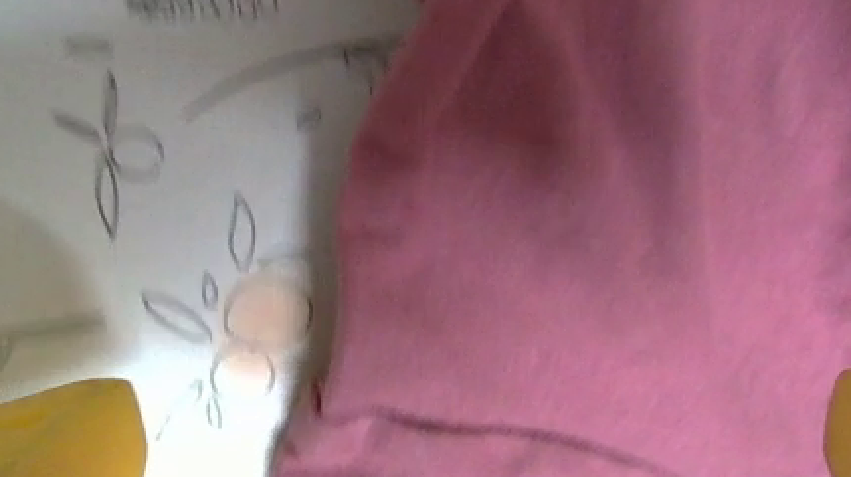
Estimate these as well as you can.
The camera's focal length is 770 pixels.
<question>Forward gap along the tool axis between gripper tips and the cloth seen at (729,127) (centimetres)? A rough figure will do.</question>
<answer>Around 6 cm</answer>
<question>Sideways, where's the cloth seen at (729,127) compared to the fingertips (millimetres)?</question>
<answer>47 mm to the right</answer>
